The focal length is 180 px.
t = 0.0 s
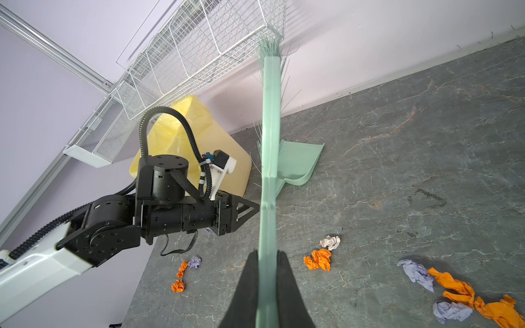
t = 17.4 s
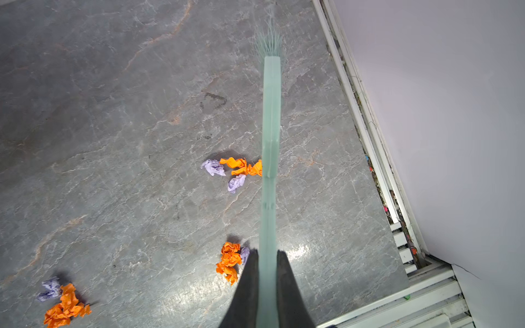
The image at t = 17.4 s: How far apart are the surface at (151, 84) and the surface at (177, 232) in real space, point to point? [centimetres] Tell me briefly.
Just about 25.8 centimeters.
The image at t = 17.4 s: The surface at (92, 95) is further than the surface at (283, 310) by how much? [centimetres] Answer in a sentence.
The surface at (92, 95) is 27.8 centimeters farther back.
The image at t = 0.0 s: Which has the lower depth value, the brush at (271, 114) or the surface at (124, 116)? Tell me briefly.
Closer: the brush at (271, 114)
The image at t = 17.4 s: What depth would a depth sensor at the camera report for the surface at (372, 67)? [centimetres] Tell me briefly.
Maybe 34.8 centimeters.
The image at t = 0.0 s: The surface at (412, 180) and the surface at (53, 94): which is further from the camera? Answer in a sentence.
My answer is the surface at (53, 94).
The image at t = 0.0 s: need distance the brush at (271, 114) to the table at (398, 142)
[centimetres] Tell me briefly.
Approximately 39.7 centimeters.
